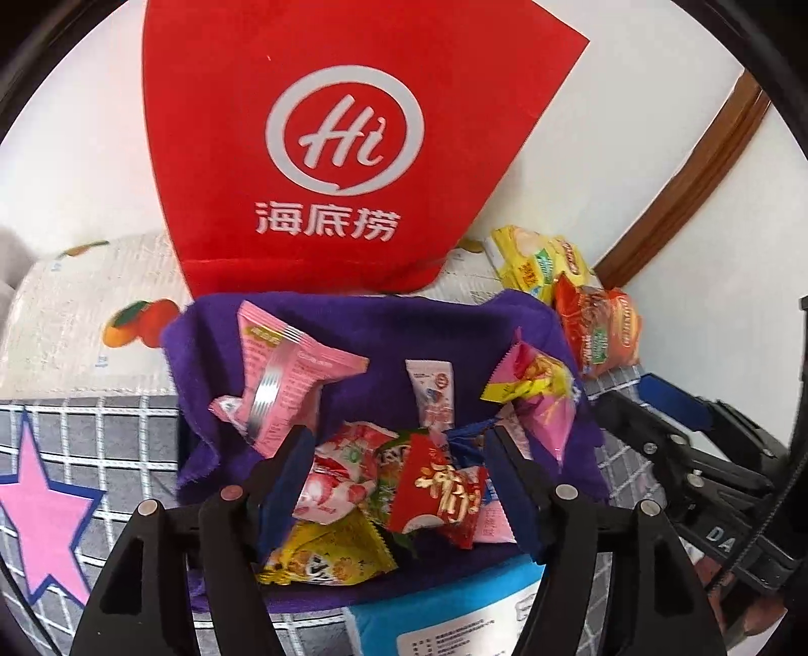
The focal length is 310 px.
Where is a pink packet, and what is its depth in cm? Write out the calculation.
Pixel: (430, 377)
Opposite edges: (415, 396), (453, 394)
Size in the image = √((453 − 415)² + (396 − 394)²) = 38 px
Physical size ≈ 3.1 cm
Depth = focal length × physical size ÷ size in the image = 310 × 3.1 ÷ 38 = 25.3 cm
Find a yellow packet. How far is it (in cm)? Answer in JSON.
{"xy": [346, 552], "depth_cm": 14.2}
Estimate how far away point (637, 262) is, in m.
0.476
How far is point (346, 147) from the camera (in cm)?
14.1
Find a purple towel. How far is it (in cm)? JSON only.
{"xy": [391, 331], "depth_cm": 25.0}
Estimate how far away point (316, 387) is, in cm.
16.8
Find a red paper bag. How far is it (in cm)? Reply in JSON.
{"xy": [329, 144], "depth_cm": 13.7}
